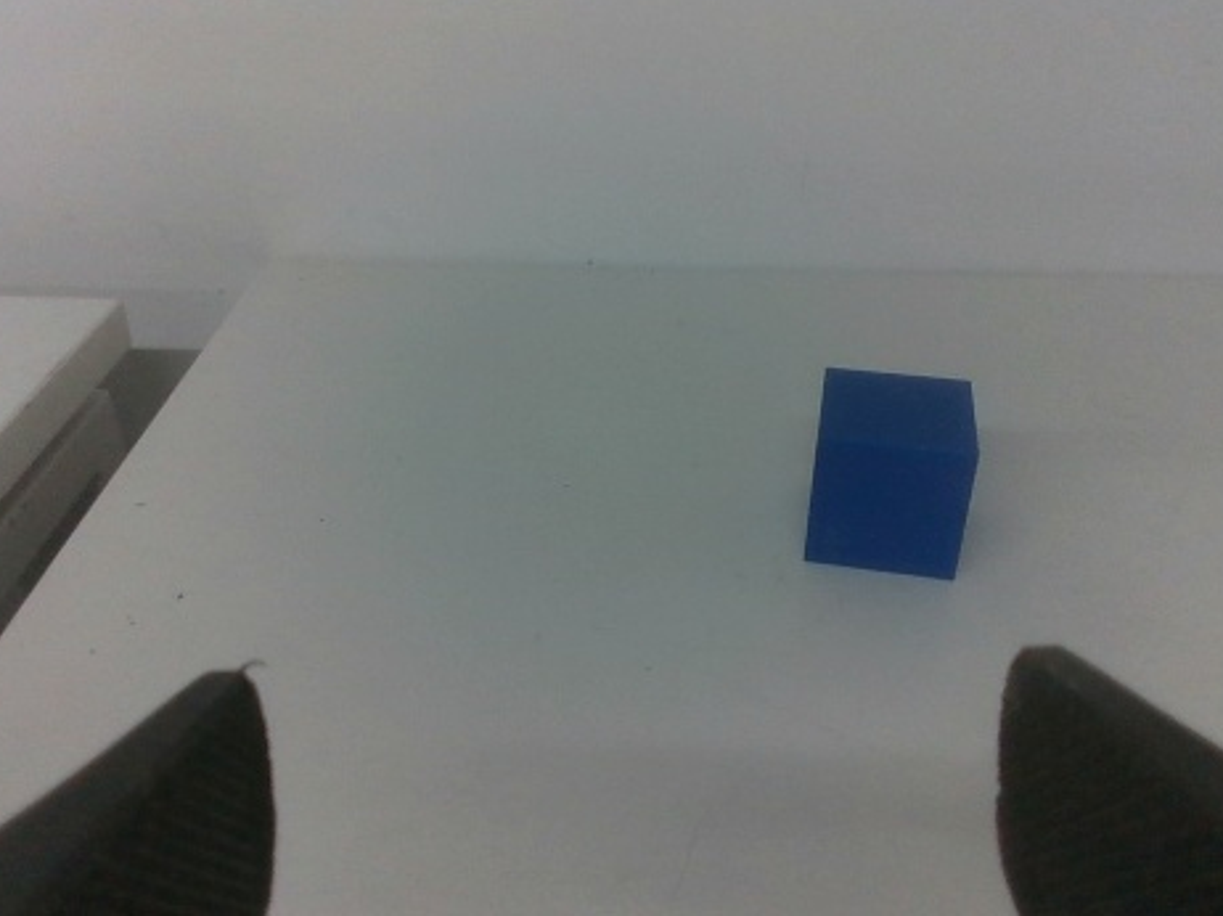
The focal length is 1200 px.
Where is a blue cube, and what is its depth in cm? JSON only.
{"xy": [890, 472], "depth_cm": 38.3}
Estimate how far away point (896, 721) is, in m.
0.348
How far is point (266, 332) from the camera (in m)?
0.565
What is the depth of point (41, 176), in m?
0.621
